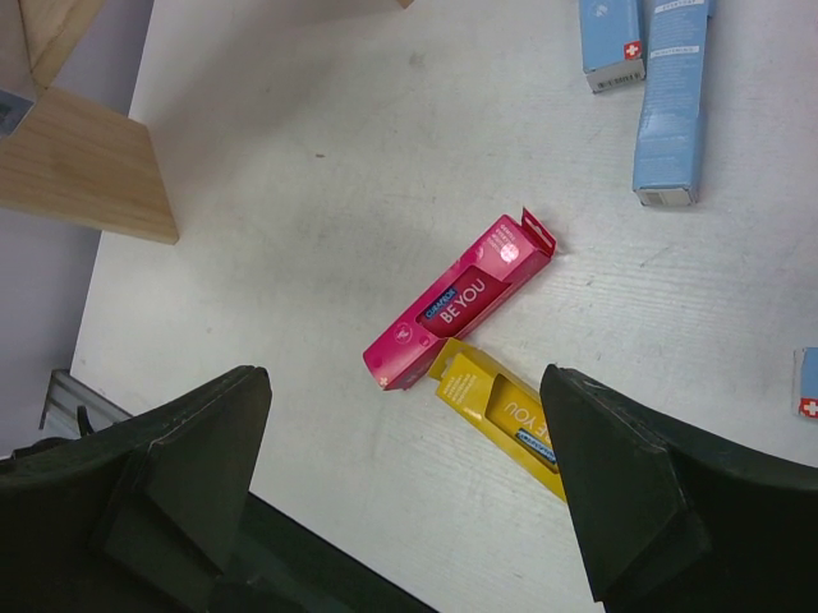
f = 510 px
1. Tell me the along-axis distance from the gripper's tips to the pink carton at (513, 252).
The pink carton at (513, 252): 6.8 inches.
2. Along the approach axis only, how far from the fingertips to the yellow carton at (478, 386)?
Roughly 4.1 inches ahead of the tips.
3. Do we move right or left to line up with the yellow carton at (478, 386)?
I'd say right.
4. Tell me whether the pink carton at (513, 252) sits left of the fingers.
No.
